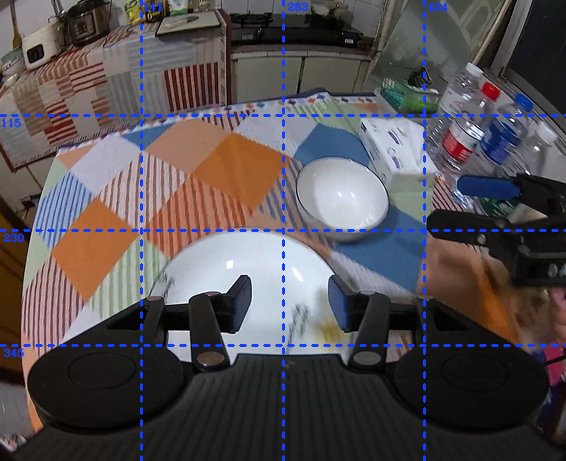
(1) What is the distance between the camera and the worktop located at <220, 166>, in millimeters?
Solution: About 410 millimetres
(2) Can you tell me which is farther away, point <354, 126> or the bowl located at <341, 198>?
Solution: Point <354, 126>
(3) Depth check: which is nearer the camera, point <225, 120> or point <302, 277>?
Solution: Point <302, 277>
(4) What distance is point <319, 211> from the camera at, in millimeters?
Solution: About 366 millimetres
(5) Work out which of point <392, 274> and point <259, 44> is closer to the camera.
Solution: Point <392, 274>
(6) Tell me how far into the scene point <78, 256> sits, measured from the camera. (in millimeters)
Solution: About 303 millimetres
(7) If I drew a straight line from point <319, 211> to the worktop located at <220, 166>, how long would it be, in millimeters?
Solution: About 174 millimetres
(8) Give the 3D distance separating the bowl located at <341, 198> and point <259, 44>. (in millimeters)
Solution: About 1075 millimetres
